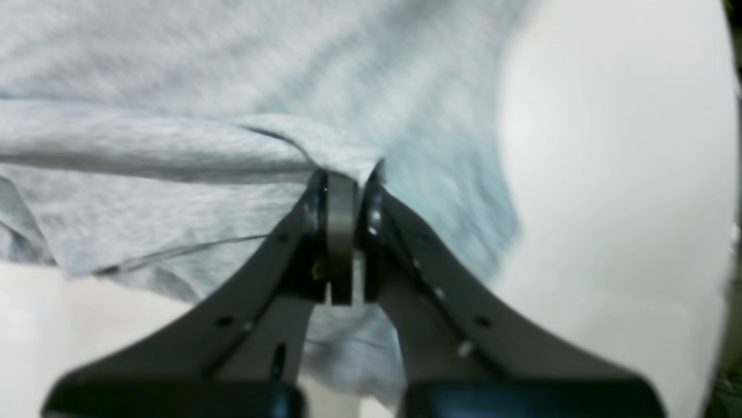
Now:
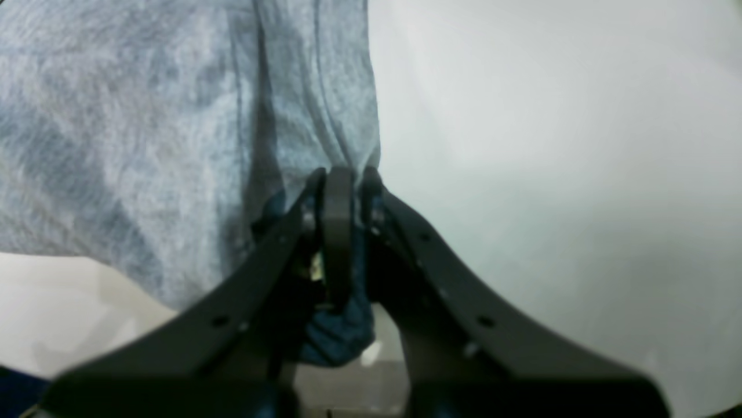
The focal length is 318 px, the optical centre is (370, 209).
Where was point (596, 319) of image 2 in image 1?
out of view
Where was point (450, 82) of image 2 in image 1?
hidden
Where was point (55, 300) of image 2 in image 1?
out of view
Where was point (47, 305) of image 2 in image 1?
out of view
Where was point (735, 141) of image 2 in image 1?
[601, 339]
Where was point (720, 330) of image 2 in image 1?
out of view
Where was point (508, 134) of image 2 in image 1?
hidden
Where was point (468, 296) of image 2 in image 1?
on the gripper
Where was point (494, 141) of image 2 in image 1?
hidden
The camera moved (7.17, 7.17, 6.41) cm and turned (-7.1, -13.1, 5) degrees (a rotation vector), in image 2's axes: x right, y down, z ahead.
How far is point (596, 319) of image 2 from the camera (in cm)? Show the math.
Match in image 1: out of view, so can't triangulate
Depth by eye ~ 12.5 cm
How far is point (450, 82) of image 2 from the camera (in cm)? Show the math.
Match in image 1: hidden, so can't triangulate
Depth by eye ~ 11.1 cm
